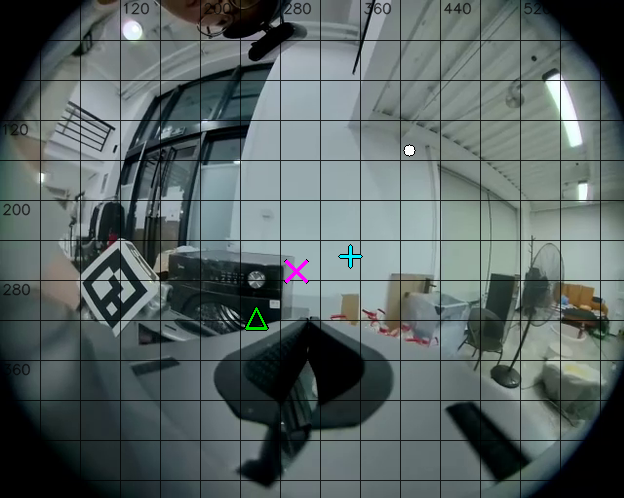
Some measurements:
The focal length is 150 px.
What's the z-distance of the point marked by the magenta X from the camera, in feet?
4.9 ft.
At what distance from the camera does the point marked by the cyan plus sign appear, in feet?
4.9 ft.
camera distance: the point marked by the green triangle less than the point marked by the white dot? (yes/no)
Yes.
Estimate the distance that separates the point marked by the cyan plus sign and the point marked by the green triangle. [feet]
3.7 ft.
